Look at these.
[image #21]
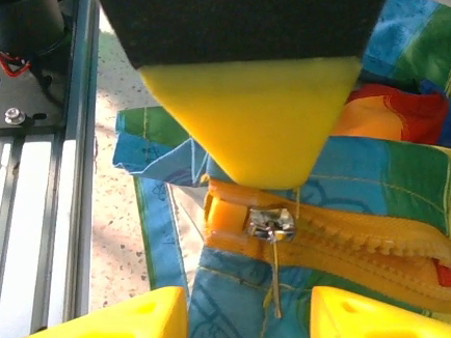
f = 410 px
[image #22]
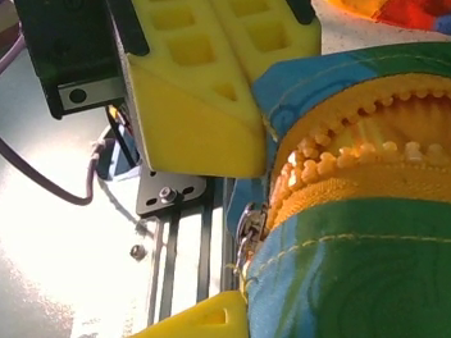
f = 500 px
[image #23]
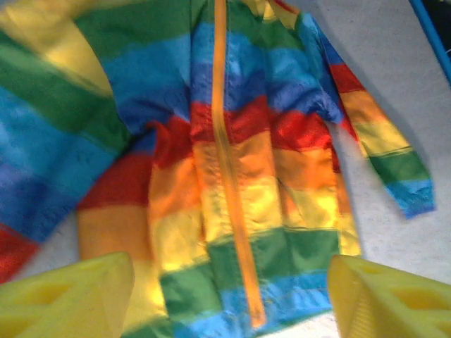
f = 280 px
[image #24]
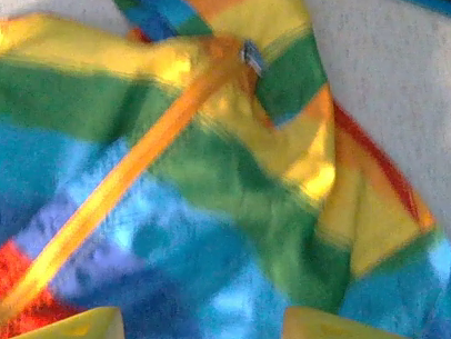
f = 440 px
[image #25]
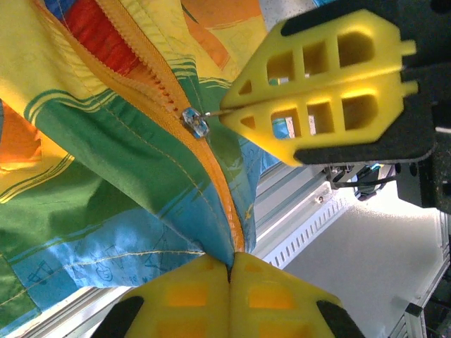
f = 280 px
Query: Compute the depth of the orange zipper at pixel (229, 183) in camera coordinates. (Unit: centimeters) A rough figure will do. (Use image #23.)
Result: 32cm.
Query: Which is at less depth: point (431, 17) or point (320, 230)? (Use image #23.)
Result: Point (320, 230).
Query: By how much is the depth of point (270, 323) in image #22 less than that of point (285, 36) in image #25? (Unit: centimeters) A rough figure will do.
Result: 2cm.
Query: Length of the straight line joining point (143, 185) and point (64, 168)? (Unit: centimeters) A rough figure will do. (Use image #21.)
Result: 6cm.
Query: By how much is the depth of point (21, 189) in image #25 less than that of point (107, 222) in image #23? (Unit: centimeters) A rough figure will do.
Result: 9cm.
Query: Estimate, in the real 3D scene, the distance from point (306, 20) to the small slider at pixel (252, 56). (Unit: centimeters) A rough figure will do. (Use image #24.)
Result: 5cm.
